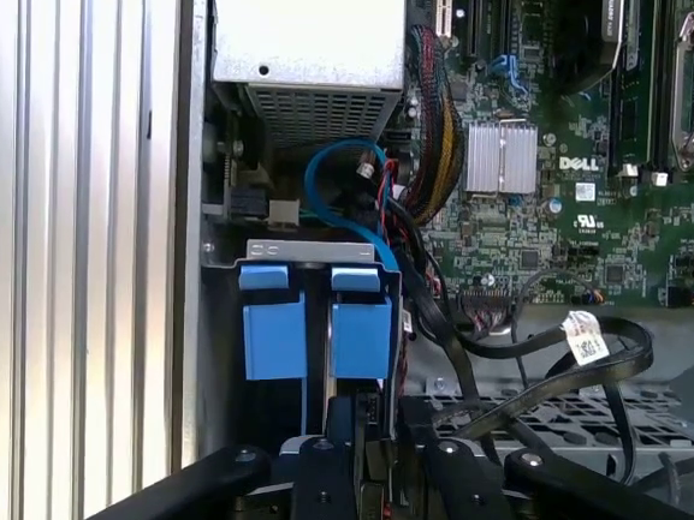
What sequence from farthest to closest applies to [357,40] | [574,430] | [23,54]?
1. [23,54]
2. [574,430]
3. [357,40]

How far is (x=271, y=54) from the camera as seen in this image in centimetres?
15.4

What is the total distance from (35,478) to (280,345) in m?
0.267

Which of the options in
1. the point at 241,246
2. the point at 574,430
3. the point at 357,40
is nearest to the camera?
the point at 357,40

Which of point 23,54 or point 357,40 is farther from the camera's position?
point 23,54

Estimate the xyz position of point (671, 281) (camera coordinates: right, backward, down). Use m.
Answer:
(0.215, -0.316, 0.014)

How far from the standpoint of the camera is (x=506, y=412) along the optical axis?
0.177 metres

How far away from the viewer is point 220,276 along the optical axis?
167 millimetres

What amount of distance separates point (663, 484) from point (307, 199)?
0.201m

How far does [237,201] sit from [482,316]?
18.6 cm

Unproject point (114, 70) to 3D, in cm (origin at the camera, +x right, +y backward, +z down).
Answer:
(-15.4, -31.2, -12.6)

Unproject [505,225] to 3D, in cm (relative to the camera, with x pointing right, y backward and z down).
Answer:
(10.1, -30.6, -2.2)

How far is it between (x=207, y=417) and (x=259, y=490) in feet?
0.295

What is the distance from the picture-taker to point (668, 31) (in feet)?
0.997

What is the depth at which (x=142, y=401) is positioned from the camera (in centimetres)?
31.6

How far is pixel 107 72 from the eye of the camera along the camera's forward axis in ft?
1.023

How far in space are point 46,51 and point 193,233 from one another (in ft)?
0.828

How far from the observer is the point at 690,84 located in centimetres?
31.1

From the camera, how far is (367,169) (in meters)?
0.223

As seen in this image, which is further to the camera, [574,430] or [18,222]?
[18,222]

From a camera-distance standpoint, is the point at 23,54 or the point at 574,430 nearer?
the point at 574,430

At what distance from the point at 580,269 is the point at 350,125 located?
0.198 metres

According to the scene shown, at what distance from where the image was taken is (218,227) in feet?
0.580
